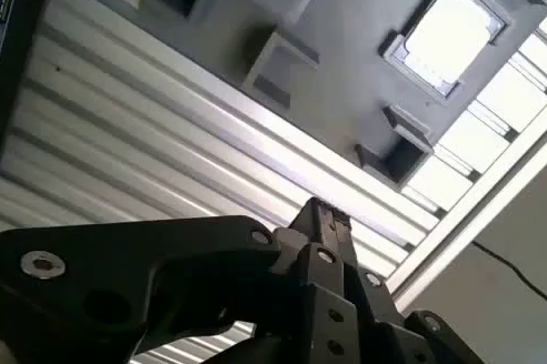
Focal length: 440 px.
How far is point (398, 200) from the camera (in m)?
0.354
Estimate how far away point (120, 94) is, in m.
0.307
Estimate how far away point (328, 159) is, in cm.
33.5
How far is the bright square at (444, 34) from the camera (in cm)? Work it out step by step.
Real size ≈ 4.2 cm
Edges: (422, 17), (474, 58)
Apparent size = √((474 − 422)² + (58 − 17)²) = 66 px
Depth = focal length × real size ÷ apparent size = 440 × 4.2 ÷ 66 = 28.0 cm
